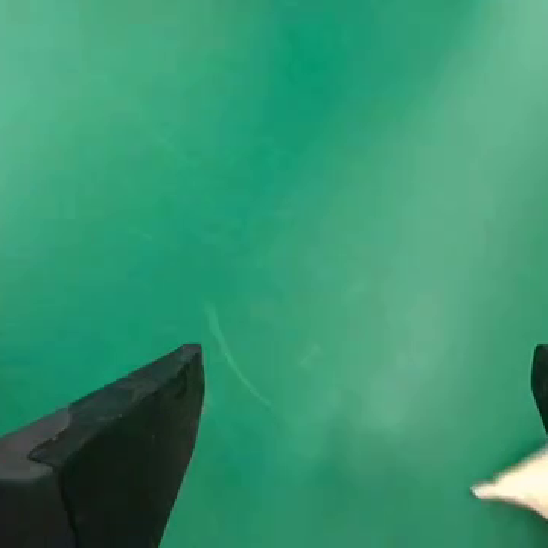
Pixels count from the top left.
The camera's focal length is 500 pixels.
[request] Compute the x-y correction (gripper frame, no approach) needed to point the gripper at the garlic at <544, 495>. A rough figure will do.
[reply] The alignment correction needed for the garlic at <544, 495> in the tool frame is 0.09 m to the right and 0.12 m down.
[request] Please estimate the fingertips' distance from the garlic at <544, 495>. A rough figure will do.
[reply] The gap from the gripper tips to the garlic at <544, 495> is around 0.17 m.
